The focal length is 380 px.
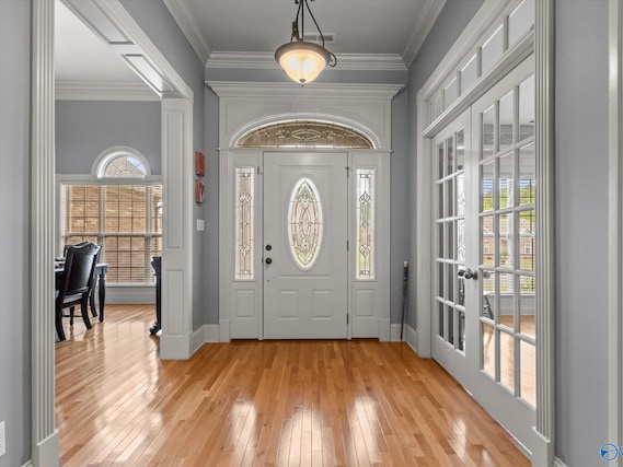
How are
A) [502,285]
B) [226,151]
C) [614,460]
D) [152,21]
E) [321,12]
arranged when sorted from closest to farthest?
[614,460], [502,285], [152,21], [321,12], [226,151]

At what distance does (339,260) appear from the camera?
14.3ft

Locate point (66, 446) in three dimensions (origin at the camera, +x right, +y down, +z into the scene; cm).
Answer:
(-138, 120, 216)

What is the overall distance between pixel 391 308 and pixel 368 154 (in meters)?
1.78

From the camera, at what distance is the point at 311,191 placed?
4356 mm

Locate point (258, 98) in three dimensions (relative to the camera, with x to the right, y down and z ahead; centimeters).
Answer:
(-59, -151, 429)

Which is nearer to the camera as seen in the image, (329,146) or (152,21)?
(152,21)

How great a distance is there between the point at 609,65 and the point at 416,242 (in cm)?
265

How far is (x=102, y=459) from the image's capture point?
2.03m

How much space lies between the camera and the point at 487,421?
7.86 feet

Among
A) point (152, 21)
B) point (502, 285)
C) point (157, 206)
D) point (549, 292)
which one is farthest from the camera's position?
point (157, 206)

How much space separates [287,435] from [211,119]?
336 centimetres

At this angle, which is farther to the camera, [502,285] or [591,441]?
[502,285]

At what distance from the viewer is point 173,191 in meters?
3.69

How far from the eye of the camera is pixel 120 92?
19.8 ft

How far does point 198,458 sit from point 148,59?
8.90 ft

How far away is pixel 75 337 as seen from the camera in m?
4.51

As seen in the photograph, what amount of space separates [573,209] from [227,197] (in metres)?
3.37

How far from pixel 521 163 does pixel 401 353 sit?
2347 mm

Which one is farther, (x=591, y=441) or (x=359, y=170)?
(x=359, y=170)

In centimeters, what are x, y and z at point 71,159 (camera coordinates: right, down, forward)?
(-390, -121, 625)

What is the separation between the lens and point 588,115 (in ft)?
4.95

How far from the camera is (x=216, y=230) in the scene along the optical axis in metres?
4.27
